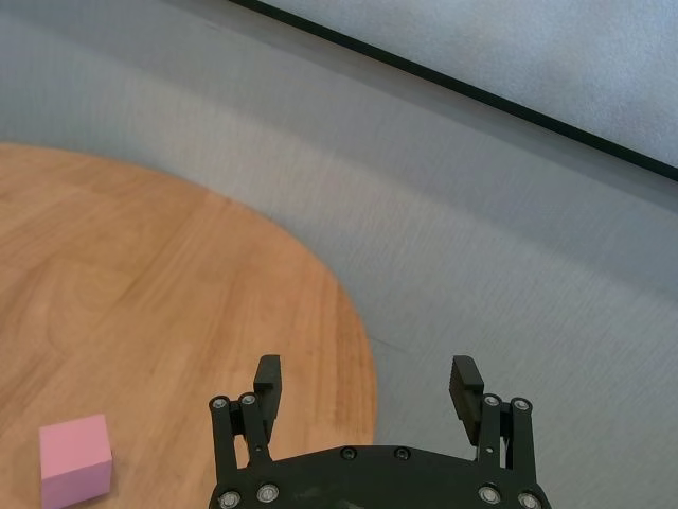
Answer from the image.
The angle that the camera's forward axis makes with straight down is 63 deg.
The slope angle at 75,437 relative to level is 0 deg.
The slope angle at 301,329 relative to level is 0 deg.
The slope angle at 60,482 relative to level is 87 deg.
